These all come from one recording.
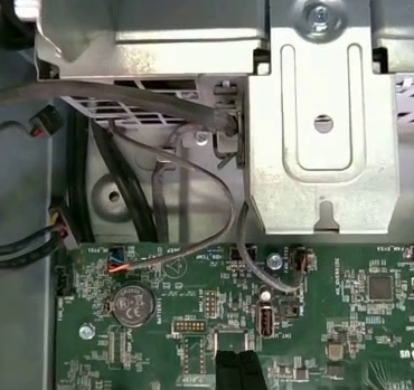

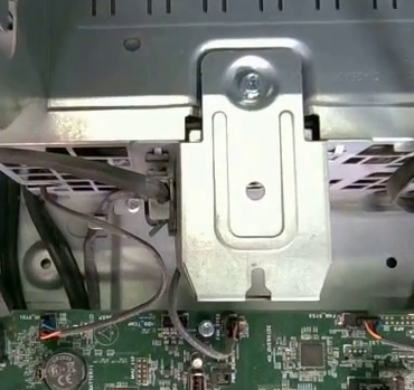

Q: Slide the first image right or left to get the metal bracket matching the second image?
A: Left
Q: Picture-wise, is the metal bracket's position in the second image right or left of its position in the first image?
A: Left
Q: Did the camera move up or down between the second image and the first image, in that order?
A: Down
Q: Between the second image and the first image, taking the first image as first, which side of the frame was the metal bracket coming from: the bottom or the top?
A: The top
